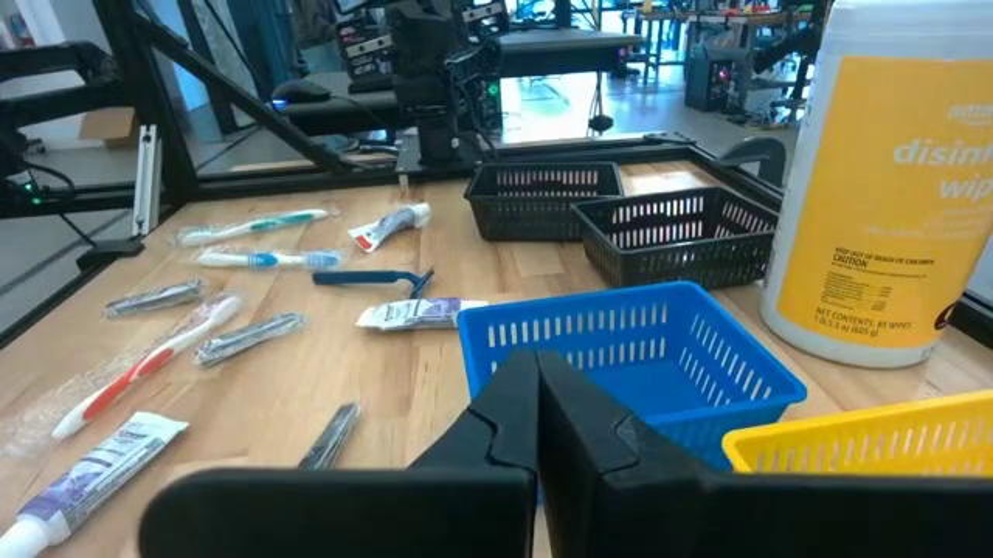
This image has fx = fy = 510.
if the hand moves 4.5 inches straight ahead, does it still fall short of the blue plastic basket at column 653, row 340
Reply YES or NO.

YES

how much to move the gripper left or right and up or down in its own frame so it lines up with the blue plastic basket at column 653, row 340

3.7 inches right, 3.7 inches down

